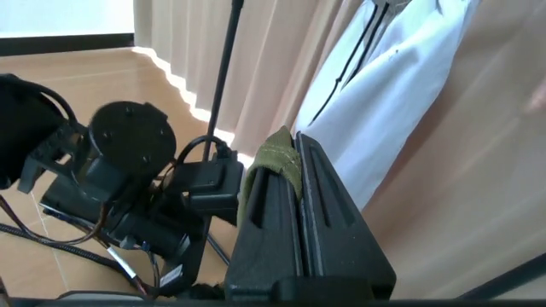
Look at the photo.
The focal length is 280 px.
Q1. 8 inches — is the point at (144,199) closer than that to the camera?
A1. Nope.

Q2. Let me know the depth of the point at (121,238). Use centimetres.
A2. The depth is 34.3 centimetres.

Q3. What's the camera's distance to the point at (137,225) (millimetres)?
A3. 343 millimetres.

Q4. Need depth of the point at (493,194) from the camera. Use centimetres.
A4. The depth is 53.6 centimetres.

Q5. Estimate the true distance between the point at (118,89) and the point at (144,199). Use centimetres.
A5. It comes to 113.6 centimetres.

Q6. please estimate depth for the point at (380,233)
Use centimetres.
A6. The camera is 77.2 centimetres from the point at (380,233).

